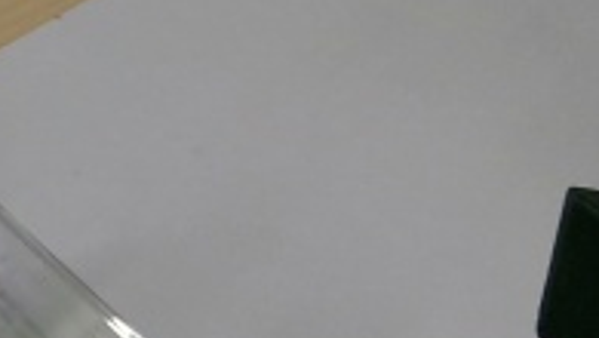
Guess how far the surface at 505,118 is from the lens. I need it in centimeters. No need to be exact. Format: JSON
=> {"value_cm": 40}
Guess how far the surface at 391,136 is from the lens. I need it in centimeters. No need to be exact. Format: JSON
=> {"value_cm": 38}
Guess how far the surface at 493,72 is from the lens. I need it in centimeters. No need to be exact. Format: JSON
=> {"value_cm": 43}
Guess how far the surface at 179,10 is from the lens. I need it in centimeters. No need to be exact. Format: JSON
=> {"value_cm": 43}
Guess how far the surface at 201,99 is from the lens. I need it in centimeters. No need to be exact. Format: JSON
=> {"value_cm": 38}
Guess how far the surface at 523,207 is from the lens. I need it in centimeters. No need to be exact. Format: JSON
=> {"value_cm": 36}
